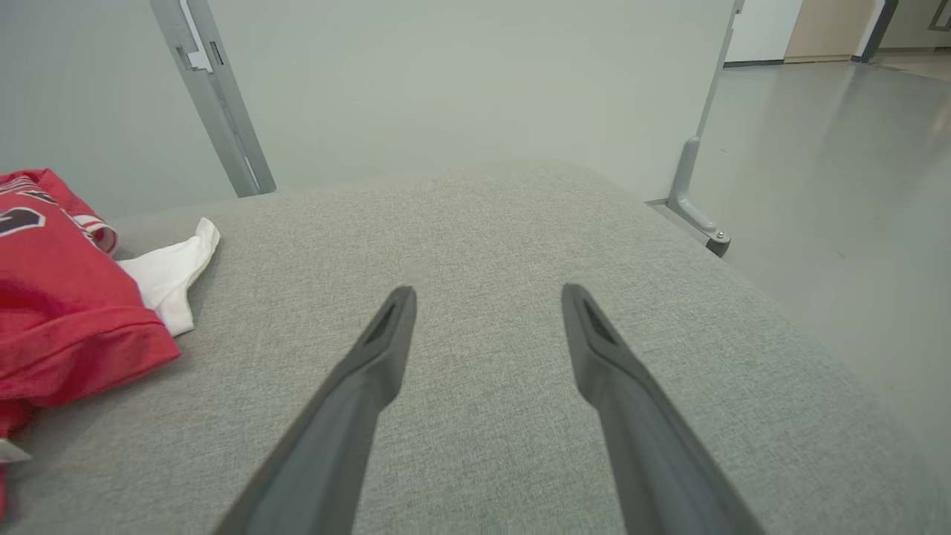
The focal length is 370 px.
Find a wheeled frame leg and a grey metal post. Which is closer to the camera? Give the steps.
Wheeled frame leg: pixel (681, 205), depth ≈ 97.9 cm
Grey metal post: pixel (186, 23), depth ≈ 53.2 cm
Compare the depths: 53.2 < 97.9
Closer: grey metal post
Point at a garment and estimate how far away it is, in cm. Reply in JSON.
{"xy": [84, 340], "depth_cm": 17.3}
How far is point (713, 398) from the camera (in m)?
0.20
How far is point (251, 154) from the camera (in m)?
0.67
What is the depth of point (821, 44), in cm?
331.1
